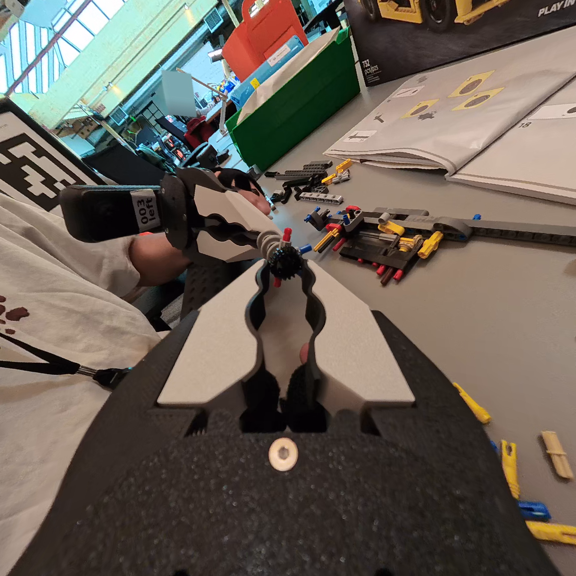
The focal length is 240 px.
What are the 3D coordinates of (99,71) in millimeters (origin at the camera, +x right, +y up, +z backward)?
(-3728, 4273, -4778)

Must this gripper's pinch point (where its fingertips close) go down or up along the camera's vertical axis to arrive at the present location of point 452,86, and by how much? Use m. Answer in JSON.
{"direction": "up", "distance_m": 0.248}

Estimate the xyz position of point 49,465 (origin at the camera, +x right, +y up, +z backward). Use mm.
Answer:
(-184, -137, -186)

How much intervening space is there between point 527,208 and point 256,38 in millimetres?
1431

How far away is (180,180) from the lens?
8.98 inches

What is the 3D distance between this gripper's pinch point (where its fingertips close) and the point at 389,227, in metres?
0.116

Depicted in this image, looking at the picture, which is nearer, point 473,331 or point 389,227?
point 473,331

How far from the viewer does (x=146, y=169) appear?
55.29 inches

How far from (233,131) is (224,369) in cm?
53.8

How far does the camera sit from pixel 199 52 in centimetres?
496.3

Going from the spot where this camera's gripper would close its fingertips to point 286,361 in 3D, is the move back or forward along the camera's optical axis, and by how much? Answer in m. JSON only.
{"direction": "forward", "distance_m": 0.053}

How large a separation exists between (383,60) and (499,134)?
1.148 feet

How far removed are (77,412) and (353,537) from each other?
10.98 inches

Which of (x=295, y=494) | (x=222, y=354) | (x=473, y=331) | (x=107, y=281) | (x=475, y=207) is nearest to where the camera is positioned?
(x=295, y=494)

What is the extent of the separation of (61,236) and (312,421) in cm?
41.8

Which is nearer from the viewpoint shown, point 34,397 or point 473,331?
point 473,331

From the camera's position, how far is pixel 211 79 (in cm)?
448.1

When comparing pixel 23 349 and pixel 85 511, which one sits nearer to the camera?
pixel 85 511

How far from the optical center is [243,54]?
1156mm

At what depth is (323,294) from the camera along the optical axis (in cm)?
10.3

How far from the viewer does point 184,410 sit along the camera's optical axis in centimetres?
6.2

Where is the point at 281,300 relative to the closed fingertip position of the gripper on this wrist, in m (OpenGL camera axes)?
(-0.006, -0.029, -0.103)

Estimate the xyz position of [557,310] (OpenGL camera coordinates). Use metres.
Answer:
(0.143, -0.012, -0.128)

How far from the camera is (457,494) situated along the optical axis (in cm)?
4.4

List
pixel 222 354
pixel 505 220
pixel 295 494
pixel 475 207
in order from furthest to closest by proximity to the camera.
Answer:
pixel 475 207 → pixel 505 220 → pixel 222 354 → pixel 295 494

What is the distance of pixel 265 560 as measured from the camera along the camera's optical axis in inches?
1.48

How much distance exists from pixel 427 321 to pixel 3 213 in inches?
18.60
